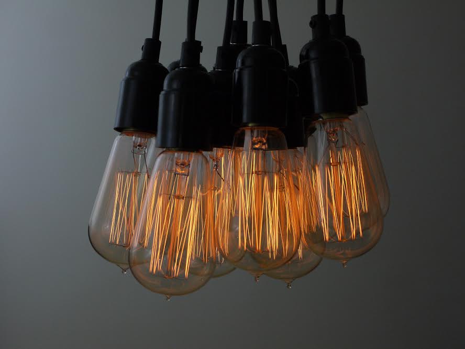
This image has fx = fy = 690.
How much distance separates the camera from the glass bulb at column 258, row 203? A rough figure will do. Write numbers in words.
fifty-three centimetres
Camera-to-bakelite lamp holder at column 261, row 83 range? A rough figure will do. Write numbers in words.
fifty-two centimetres
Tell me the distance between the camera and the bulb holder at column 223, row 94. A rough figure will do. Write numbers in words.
fifty-eight centimetres
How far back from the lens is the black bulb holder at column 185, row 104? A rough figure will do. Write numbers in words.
fifty-two centimetres
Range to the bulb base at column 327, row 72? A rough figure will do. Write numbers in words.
fifty-five centimetres
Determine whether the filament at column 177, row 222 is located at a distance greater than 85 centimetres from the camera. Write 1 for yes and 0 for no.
0
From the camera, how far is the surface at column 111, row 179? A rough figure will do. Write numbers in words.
fifty-nine centimetres
